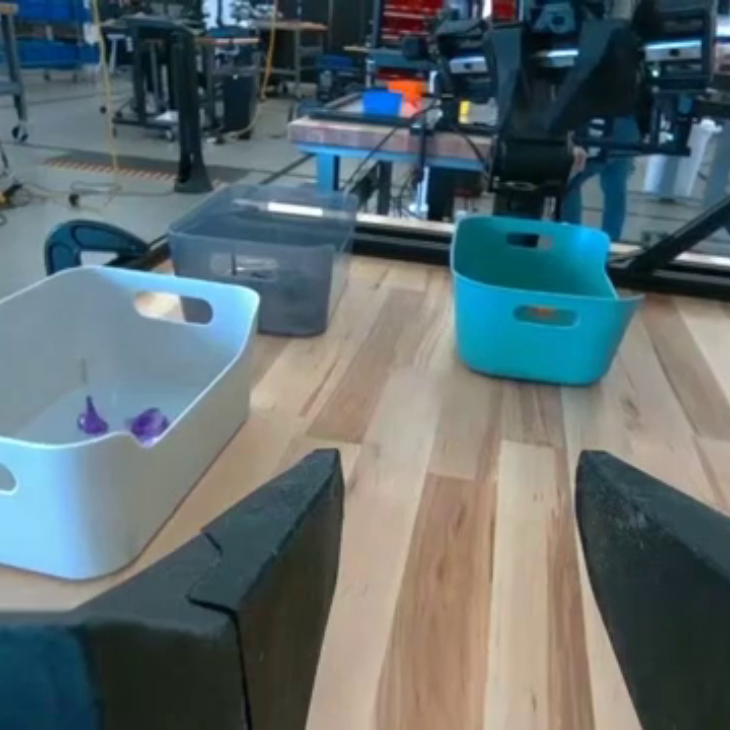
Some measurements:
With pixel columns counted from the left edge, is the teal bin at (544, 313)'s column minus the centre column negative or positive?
Positive.

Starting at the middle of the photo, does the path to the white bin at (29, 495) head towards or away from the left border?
Towards.

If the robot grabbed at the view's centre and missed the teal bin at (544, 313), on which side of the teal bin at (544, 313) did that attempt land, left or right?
Left.

